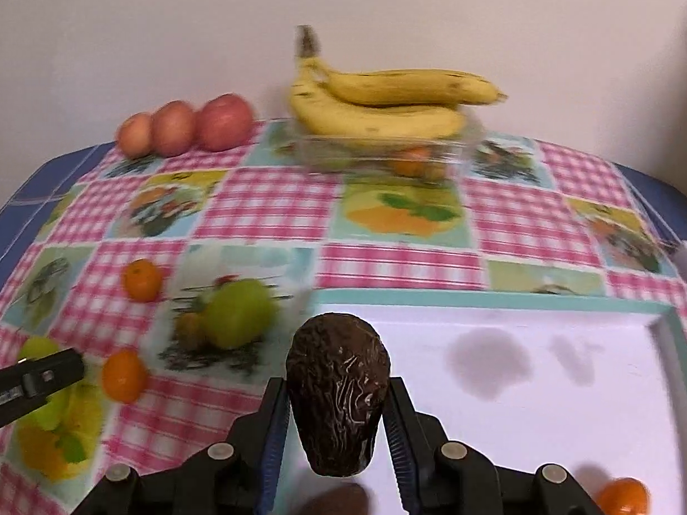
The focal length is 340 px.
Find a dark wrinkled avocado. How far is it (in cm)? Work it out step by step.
Position in the image: (338, 393)
Opposite edges: (288, 395), (386, 395)
Size in pixels = 386 − 288 = 98 px
Actual size ≈ 3.1 cm
Depth = focal length × actual size ÷ size in pixels = 340 × 3.1 ÷ 98 = 10.8 cm
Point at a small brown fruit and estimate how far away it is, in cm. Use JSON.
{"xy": [189, 327], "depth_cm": 20.9}
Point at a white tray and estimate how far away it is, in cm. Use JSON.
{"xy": [546, 407], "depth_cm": 17.3}
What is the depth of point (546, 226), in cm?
25.8
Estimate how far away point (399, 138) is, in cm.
26.7
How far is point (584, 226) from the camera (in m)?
0.26
